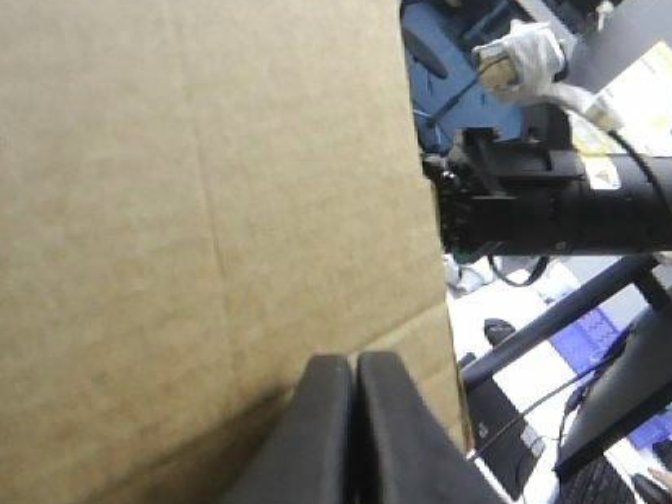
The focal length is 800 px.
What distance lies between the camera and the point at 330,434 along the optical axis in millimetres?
92

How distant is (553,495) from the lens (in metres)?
1.14

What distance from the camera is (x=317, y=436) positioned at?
0.303 feet

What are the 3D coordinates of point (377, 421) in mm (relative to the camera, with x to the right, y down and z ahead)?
(5, 20, 95)

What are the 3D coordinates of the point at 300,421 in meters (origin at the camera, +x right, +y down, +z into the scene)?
(-0.004, 0.020, 0.095)

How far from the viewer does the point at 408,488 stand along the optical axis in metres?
0.08

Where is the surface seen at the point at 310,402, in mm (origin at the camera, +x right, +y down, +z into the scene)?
(-3, 18, 100)

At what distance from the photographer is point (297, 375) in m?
0.13

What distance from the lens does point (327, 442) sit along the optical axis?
91mm

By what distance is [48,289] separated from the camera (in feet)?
0.31

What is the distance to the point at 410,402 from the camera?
100mm

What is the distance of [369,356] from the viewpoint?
114 millimetres
